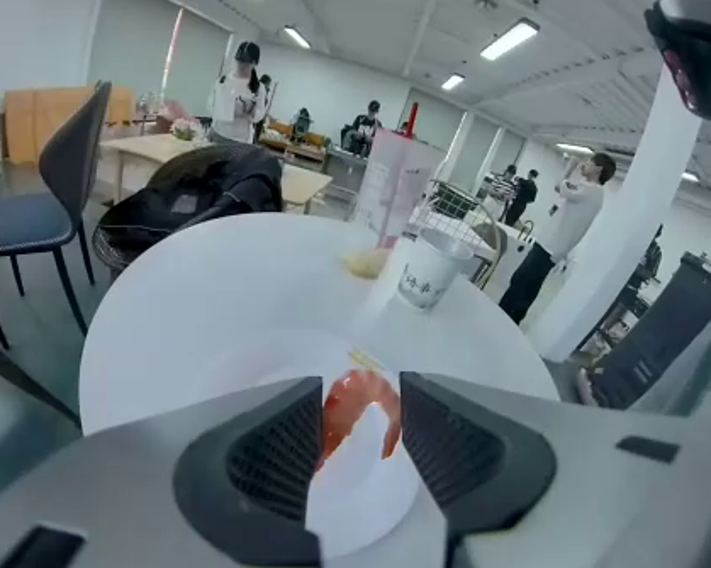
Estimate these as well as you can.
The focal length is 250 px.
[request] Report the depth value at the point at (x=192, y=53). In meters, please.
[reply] About 2.897 m
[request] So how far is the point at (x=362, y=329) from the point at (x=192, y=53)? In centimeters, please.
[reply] About 560.0 cm
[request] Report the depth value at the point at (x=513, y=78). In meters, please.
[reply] About 2.750 m
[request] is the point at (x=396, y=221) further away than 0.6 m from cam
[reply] No
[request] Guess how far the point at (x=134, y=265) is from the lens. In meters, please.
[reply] About 0.209 m
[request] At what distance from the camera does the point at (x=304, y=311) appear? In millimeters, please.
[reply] About 251 mm
